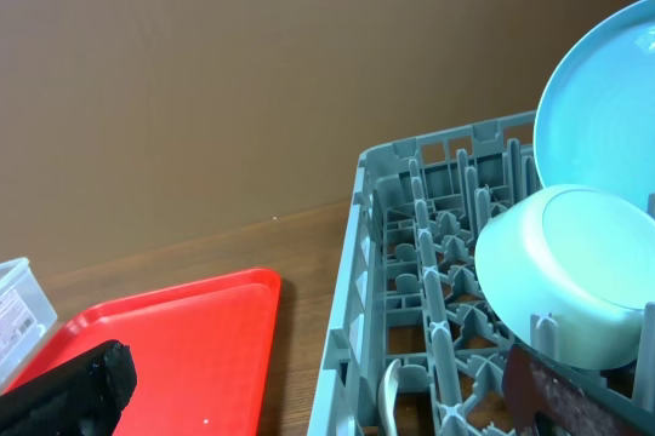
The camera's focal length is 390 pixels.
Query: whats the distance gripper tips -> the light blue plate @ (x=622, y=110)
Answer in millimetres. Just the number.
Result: 329
